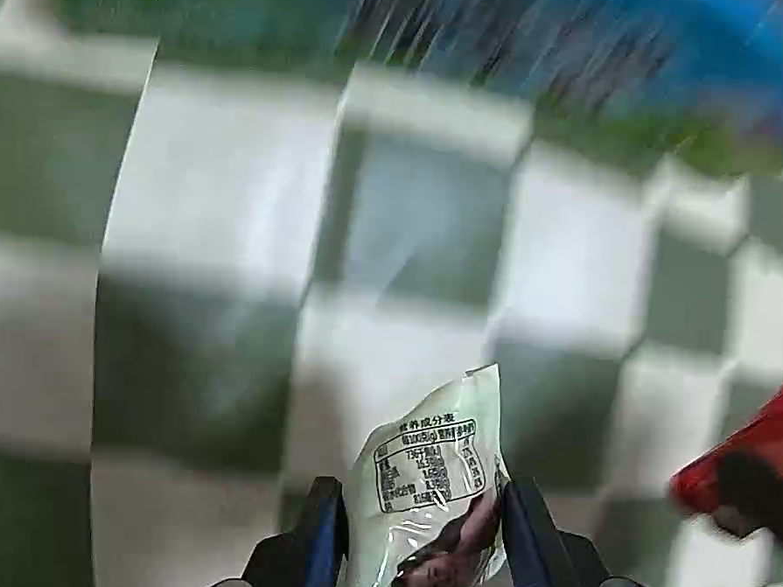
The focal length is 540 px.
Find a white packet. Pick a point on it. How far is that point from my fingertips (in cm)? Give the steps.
Where the fingertips would meet: at (417, 489), depth ≈ 13.1 cm
White packet: at (424, 484), depth ≈ 12.1 cm
Ahead = object depth − fingertip depth = 12.1 − 13.1 = -1.0 cm
Right of the fingertips ≈ 0.2 cm
Down from the fingertips ≈ -0.4 cm
Distance = √(ahead² + right² + down²) = √((-1.0)² + 0.2² + (-0.4)²) = 1.1 cm
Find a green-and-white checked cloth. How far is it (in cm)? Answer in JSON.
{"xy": [59, 306], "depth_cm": 16.9}
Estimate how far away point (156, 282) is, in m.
0.181
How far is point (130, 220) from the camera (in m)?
0.175
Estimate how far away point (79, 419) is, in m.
0.175
